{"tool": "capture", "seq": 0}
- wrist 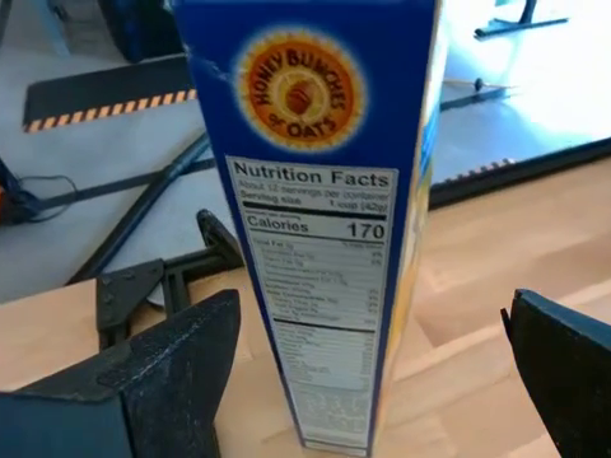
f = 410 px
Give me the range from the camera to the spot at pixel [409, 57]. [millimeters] Roughly 79 mm
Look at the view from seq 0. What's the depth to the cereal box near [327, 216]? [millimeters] Roughly 114 mm
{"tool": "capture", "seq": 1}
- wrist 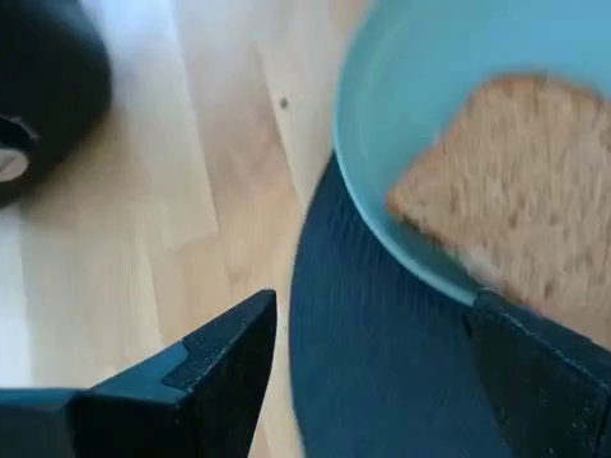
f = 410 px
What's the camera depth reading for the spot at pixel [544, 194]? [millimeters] Roughly 150 mm
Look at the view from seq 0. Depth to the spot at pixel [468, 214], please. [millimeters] Roughly 447 mm
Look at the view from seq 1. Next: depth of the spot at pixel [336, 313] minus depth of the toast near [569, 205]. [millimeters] Roughly 48 mm
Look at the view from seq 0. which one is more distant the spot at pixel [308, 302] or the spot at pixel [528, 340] The spot at pixel [308, 302]
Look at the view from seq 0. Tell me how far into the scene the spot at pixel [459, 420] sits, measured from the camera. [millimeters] Roughly 308 mm
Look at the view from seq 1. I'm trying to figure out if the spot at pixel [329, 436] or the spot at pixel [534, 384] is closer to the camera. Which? The spot at pixel [534, 384]
